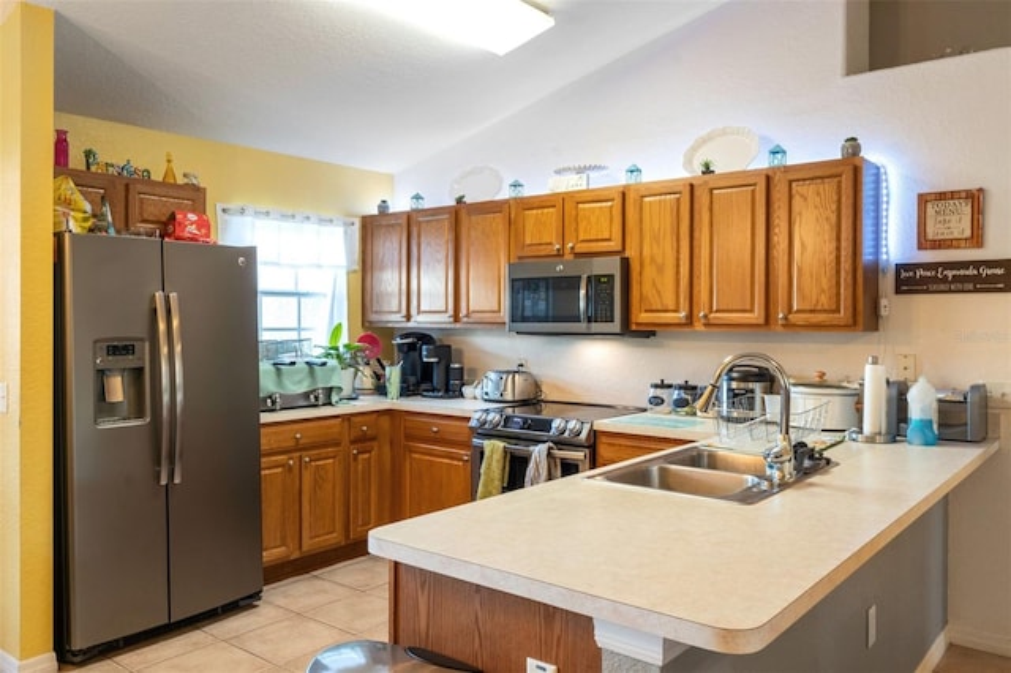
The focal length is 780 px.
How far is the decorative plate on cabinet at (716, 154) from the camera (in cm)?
389.8
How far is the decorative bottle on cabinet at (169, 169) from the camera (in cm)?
396.7
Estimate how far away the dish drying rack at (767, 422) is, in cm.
272.9
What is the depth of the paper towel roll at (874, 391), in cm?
301.6
